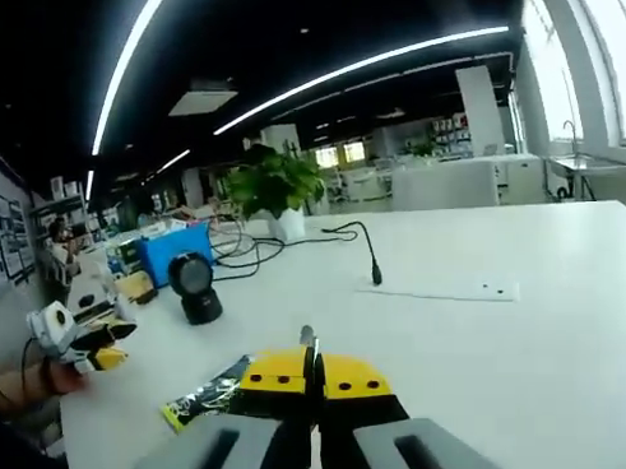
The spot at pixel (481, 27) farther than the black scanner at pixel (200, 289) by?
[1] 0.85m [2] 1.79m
[2] 1.79m
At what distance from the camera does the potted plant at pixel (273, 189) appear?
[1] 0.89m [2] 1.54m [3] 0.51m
[1] 0.89m
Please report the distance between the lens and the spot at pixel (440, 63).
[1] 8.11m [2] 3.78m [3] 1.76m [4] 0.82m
[2] 3.78m
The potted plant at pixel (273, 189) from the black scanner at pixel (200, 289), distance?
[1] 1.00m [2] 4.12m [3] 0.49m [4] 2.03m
[3] 0.49m
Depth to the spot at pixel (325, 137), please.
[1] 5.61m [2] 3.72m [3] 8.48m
[1] 5.61m
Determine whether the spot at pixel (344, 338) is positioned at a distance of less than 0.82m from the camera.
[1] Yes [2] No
[1] Yes
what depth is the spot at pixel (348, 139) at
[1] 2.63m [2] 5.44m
[2] 5.44m
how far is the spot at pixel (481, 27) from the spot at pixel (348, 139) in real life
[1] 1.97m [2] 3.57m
[2] 3.57m
